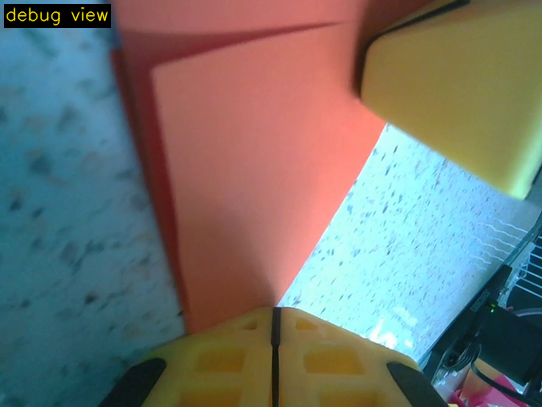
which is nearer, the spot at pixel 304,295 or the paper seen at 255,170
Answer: Comparing the spot at pixel 304,295 and the paper seen at 255,170, the smaller distance from the camera belongs to the paper seen at 255,170.
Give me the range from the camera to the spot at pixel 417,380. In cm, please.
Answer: In this image, the depth of the spot at pixel 417,380 is roughly 5.7 cm.
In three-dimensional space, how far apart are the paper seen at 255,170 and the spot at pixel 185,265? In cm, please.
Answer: Going straight from the paper seen at 255,170 to the spot at pixel 185,265 covers 2.4 cm.
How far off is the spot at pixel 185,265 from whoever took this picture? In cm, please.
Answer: The depth of the spot at pixel 185,265 is 6.5 cm.
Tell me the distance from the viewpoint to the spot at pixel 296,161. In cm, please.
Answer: Along the camera's viewing axis, the spot at pixel 296,161 is 7.5 cm out.
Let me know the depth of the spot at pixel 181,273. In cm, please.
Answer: The z-distance from the camera to the spot at pixel 181,273 is 6.5 cm.
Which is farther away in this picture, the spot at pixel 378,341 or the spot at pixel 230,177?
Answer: Checking the spot at pixel 378,341 against the spot at pixel 230,177, the farther from the camera turns out to be the spot at pixel 378,341.
